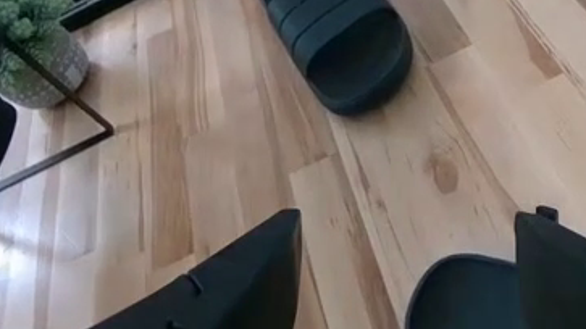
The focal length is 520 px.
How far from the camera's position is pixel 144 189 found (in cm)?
49.6

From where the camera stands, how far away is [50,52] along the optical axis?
57.3cm

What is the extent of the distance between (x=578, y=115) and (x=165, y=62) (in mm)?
424

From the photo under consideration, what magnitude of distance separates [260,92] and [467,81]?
19.4 cm

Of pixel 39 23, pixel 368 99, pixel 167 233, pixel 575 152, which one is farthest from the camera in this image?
pixel 39 23

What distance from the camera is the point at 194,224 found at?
1.472 ft

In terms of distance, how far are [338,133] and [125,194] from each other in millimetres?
209

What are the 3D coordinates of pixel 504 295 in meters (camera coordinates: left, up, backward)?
(-0.120, -0.075, -0.286)

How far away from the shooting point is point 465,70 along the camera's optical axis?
40.8 cm

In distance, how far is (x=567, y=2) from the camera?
39.8cm

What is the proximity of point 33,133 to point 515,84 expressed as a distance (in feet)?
1.693

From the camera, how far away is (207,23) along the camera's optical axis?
23.33 inches

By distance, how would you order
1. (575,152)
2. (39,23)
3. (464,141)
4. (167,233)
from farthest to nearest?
(39,23) > (167,233) > (464,141) > (575,152)

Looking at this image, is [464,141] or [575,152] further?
[464,141]

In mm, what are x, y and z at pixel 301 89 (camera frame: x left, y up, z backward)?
(-9, 68, -477)

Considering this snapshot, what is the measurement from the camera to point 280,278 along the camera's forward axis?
0.088m

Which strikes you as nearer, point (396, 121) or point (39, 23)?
point (396, 121)

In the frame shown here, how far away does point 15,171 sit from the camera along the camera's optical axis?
597mm

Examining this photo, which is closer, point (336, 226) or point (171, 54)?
point (336, 226)

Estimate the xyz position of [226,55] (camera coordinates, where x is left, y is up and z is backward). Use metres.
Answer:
(0.066, 0.112, -0.549)

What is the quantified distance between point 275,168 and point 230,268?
0.363m

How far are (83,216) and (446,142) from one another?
13.34 inches

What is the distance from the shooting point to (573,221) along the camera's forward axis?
0.311 m
